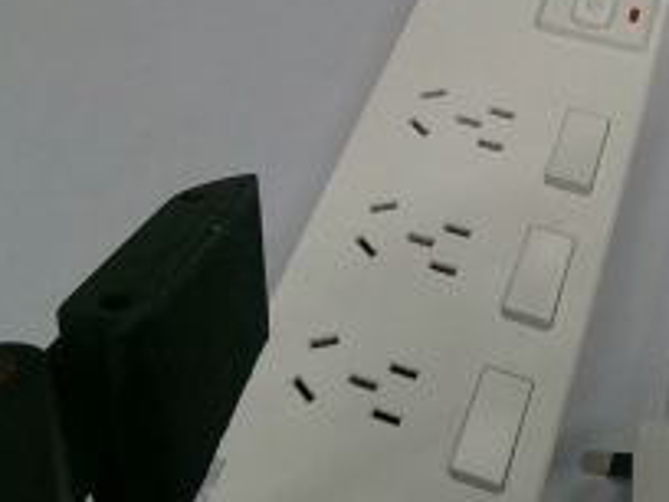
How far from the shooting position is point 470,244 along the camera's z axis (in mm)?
202

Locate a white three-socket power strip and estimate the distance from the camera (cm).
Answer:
(464, 231), 20.5 cm

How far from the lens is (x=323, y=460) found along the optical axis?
185 millimetres

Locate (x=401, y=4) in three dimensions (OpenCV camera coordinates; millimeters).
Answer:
(27, -98, 280)

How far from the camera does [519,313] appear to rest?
18.8 cm

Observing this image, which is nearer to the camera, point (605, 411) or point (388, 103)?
point (605, 411)

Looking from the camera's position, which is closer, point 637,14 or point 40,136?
point 637,14

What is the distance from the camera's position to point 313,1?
0.288m

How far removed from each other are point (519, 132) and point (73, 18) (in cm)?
19.4

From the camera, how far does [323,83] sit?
0.883ft

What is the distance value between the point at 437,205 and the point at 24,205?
0.488 ft

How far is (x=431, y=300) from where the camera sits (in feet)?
0.647

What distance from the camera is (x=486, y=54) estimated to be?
231mm

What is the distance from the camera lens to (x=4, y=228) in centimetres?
26.5

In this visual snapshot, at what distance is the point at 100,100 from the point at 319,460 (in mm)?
170

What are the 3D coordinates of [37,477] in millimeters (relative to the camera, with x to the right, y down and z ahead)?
(-23, 18, 62)

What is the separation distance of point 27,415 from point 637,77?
0.673ft
